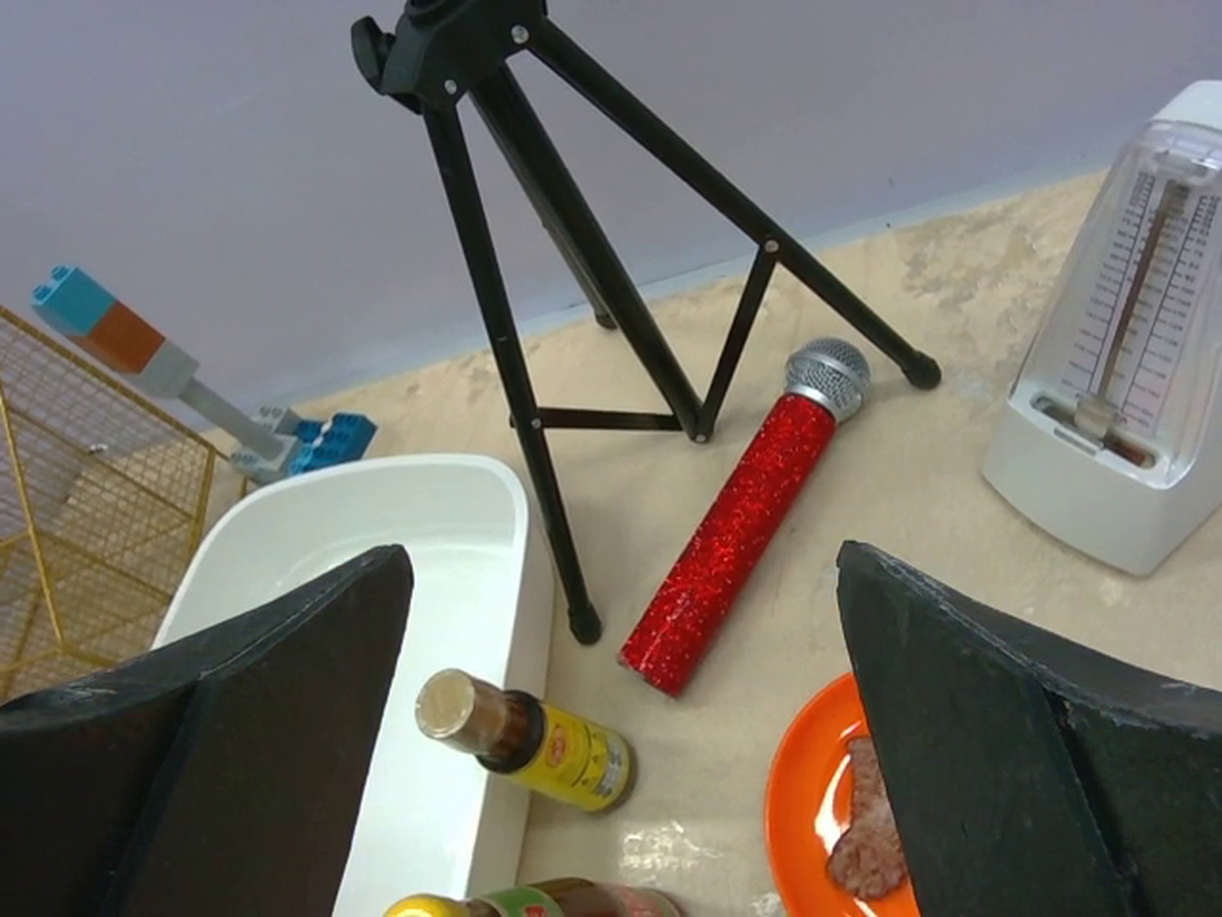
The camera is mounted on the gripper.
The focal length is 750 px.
1. Is a leftward sweep from the image centre the one that risks meeting the white metronome?
no
2. Would you need to add to the white metronome's x-coordinate to reach the centre's x?
no
3. Using top-left origin pixel coordinates, which of the white metronome or the bottle seen at (531, 744) has the maximum vertical coordinate?
the bottle
4. Suppose you tipped the photo onto its side so its top edge faced right. Which of the bottle seen at (531, 744) or the white metronome would sit nearer the left edge?
the bottle
